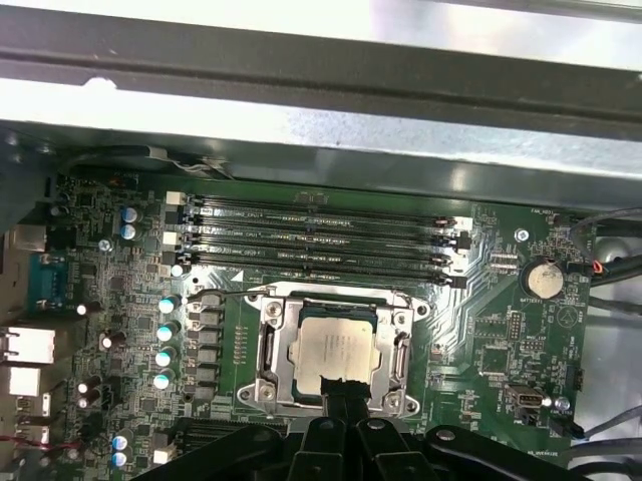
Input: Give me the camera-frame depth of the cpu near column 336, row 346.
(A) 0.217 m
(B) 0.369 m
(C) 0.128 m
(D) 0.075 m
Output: (A) 0.217 m
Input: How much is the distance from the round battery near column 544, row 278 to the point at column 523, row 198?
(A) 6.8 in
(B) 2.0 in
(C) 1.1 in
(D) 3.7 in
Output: (B) 2.0 in
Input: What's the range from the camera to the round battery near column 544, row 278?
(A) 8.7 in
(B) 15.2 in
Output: (A) 8.7 in
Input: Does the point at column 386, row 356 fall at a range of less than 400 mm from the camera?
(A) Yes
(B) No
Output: (A) Yes
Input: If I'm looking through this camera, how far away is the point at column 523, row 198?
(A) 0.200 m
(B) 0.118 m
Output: (A) 0.200 m
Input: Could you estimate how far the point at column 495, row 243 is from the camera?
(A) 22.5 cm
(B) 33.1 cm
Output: (A) 22.5 cm
